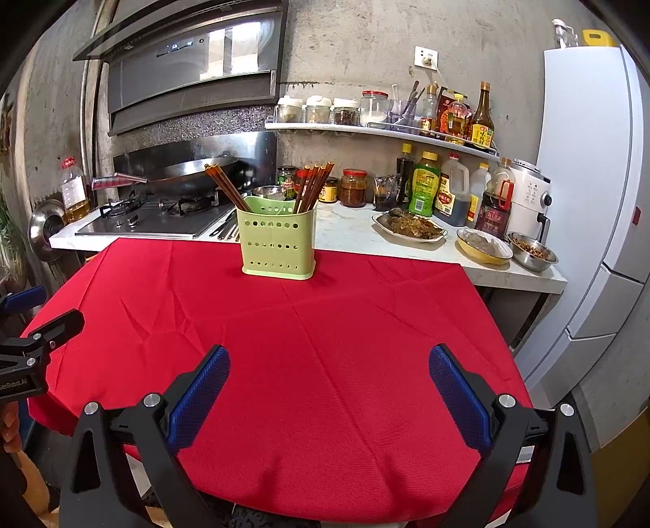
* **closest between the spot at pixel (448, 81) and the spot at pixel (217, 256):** the spot at pixel (217, 256)
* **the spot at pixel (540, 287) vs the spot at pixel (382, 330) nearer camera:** the spot at pixel (382, 330)
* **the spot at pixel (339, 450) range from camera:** 21.8 cm
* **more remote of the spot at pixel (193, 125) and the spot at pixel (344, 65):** the spot at pixel (193, 125)
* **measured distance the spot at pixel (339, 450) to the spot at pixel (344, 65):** 102.3 cm
